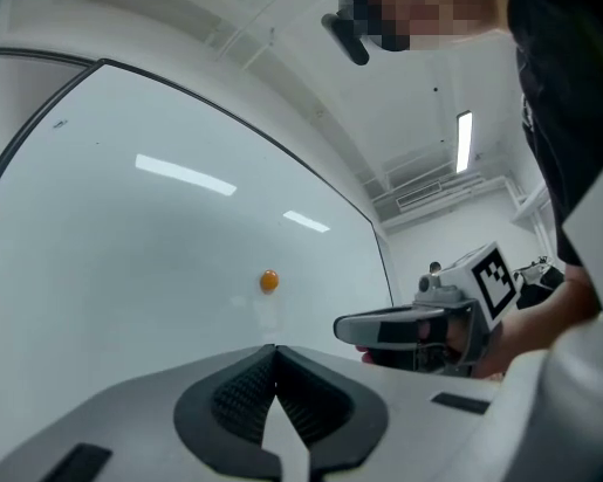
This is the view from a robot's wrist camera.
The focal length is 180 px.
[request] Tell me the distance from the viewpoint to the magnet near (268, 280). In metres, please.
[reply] 0.257 m.
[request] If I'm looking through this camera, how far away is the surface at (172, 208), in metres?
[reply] 0.189 m.
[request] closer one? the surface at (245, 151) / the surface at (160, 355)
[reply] The surface at (160, 355).
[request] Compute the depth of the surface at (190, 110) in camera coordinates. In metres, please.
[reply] 0.264 m.
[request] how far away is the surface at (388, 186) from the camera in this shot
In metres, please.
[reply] 3.719 m.
